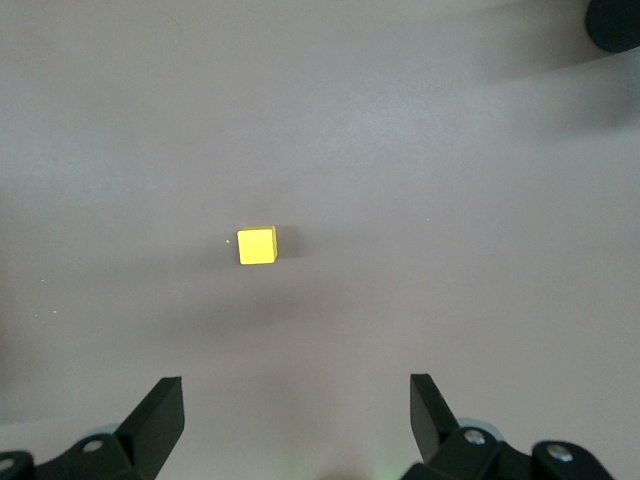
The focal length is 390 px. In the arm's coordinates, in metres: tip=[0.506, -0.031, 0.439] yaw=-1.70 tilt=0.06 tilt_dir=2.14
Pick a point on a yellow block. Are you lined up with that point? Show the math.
Yellow block: at (257, 245)
Going straight down, the gripper lands at: (325, 236)
Gap right in the image ≈ -0.095 m
Gap up in the image ≈ -0.004 m
Image right, in the arm's axes = (cos(yaw), sin(yaw)) = (cos(-1.70), sin(-1.70)) = (-0.129, -0.992)
Image up, in the arm's axes = (-sin(yaw), cos(yaw)) = (0.992, -0.129)
Move = gap right × image right + gap up × image up = -0.095 × (-0.129, -0.992) + (-0.004) × (0.992, -0.129) = (0.008, 0.095) m
New position = tip + move = (0.506, -0.031) + (0.008, 0.095) = (0.514, 0.064) m
Distance to move = √(0.008² + 0.095²) = 0.095 m
Lined up (within 0.02 m)? 0.095 ≥ 0.02, so no
